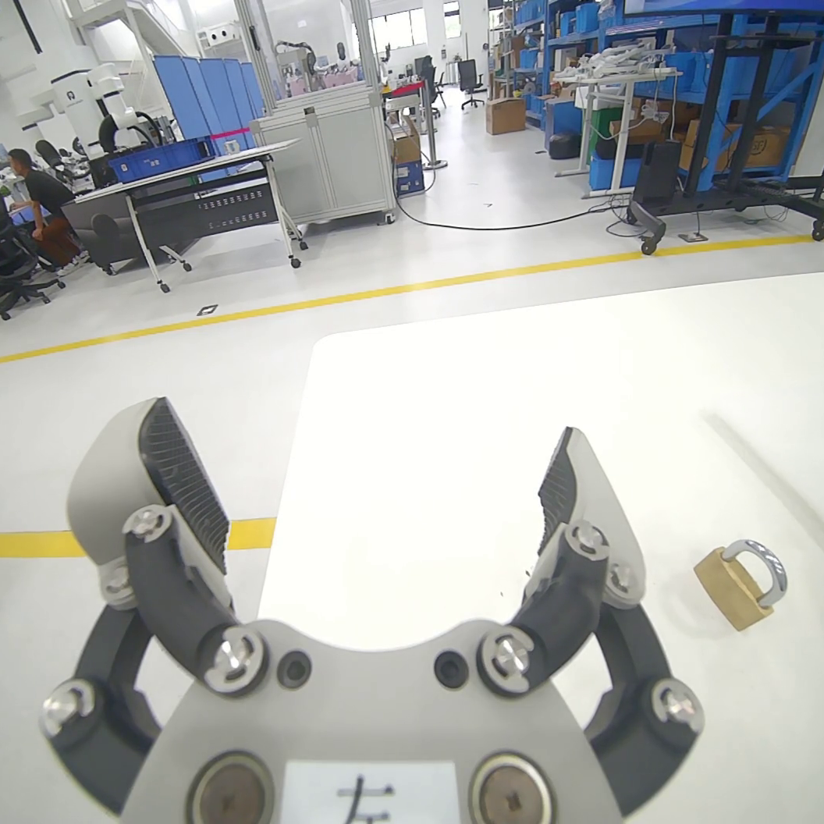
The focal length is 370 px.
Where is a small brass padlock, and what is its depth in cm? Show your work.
Position in the image: (736, 591)
Opposite edges: (722, 547), (770, 614)
Span in the image = √((770 - 722)² + (614 - 547)²) = 82 px
Real span ≈ 4.6 cm
Distance from the camera = focal length · real span / span in the image = 370 · 4.6 / 82 = 20.8 cm
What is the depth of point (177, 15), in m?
4.120
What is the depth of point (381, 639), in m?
0.258
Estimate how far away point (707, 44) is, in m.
1.910
